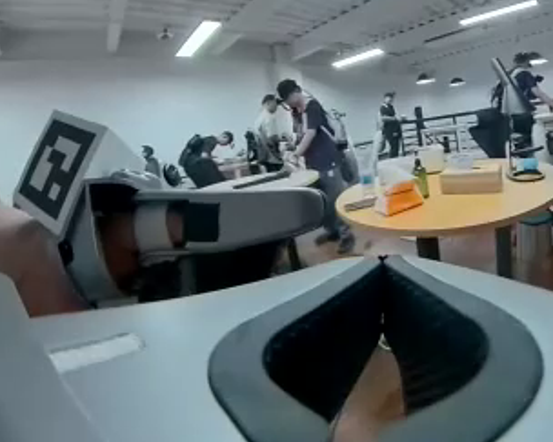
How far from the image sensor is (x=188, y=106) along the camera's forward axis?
162.95 inches

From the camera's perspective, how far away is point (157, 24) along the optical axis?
3.484m

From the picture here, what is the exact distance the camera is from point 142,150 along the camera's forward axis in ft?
12.720

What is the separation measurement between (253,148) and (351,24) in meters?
2.429

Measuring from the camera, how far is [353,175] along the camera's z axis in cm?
264.8

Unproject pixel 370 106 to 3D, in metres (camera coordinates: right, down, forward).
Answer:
(1.490, -1.867, 4.106)

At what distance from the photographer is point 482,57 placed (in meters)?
2.977

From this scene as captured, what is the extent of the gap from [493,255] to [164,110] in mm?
4422

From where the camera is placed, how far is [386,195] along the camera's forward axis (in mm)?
842

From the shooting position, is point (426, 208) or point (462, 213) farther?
point (426, 208)

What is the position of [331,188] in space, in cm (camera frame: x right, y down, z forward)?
(49.2, -28.6, 250.3)

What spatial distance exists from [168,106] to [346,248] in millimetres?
3343

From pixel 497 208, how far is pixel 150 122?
14.386 ft

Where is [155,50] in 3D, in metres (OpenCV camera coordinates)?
(-2.022, -2.376, 3.777)

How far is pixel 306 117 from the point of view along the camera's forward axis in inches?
91.72

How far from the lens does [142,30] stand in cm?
359.4

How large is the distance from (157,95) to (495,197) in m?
4.448

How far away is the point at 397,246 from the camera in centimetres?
215.5

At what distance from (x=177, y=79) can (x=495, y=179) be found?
446.5cm
